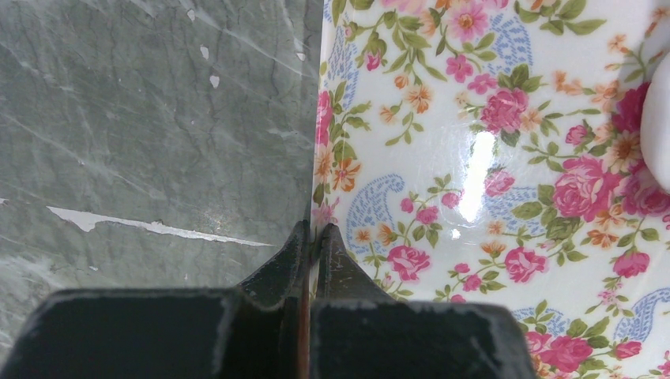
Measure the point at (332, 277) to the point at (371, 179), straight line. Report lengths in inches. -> About 2.5 inches.
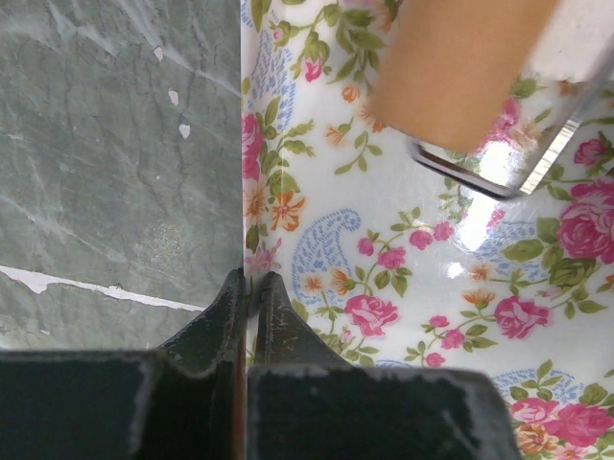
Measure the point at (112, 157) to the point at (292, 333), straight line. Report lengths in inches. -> About 3.6 inches.
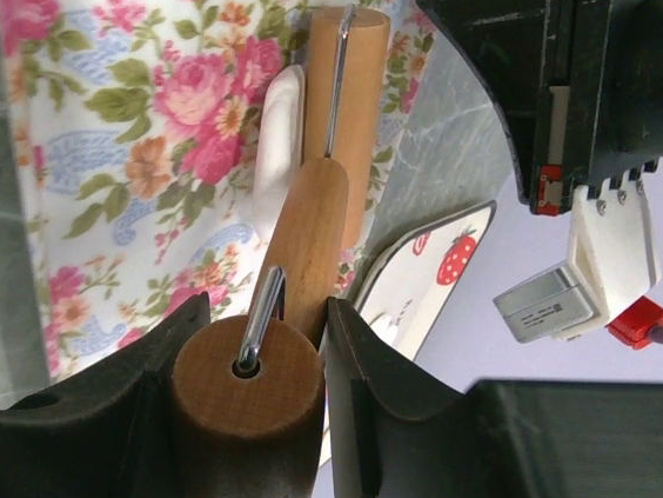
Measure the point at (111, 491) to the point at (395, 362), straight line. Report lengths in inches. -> About 2.0 inches.
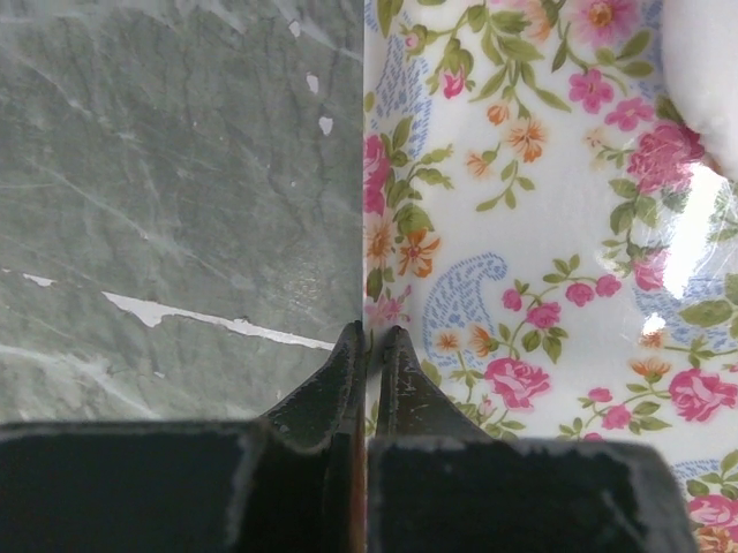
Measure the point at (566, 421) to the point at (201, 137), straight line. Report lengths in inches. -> About 5.5 inches.
